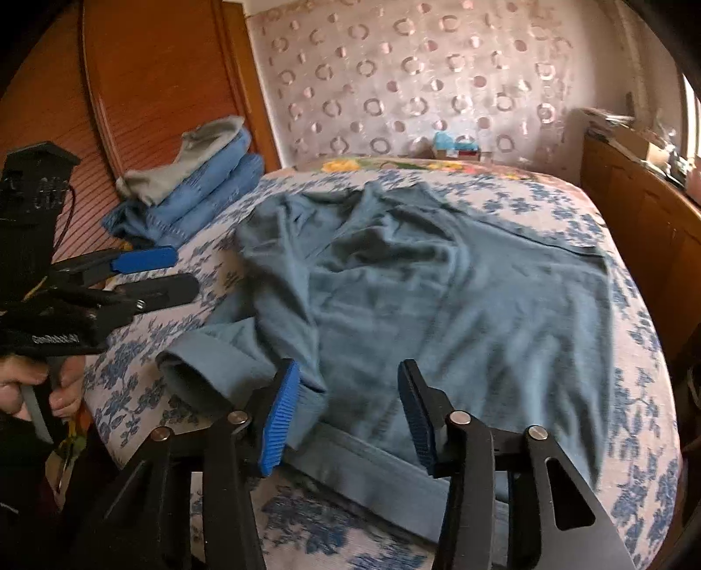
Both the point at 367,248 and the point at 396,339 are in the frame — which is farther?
the point at 367,248

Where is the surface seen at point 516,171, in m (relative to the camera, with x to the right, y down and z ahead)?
(0.814, -0.648, 1.061)

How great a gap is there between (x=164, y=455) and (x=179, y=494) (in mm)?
12

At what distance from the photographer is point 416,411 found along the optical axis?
8.7 centimetres

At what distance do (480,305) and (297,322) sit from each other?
0.110m

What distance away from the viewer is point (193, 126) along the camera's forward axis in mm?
803

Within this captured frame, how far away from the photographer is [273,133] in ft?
6.925

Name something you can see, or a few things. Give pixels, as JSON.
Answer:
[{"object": "rolled leg cuff", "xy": [193, 364]}]

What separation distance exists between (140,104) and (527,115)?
220.6 cm

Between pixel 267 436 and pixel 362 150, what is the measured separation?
2325 mm

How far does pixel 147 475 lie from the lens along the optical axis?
0.055 m

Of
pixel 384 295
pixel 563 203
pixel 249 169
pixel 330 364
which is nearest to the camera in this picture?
pixel 330 364

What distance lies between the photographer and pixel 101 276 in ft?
0.505

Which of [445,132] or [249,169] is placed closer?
[249,169]

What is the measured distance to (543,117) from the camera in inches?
50.78

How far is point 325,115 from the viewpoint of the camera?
1.884m

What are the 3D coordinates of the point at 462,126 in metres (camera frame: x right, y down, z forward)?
(0.842, -1.310, 1.625)

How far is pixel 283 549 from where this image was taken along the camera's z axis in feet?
0.288
